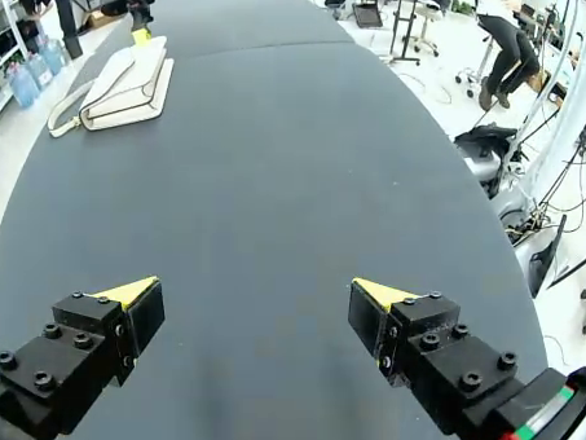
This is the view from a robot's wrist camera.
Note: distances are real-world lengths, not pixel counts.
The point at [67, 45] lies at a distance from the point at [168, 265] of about four hundred nineteen centimetres.
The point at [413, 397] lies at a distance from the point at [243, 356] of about sixteen centimetres.
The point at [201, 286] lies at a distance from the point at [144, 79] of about thirty-two centimetres.
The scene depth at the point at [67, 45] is two hundred eighteen centimetres.
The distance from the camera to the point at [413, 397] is nineteen centimetres.
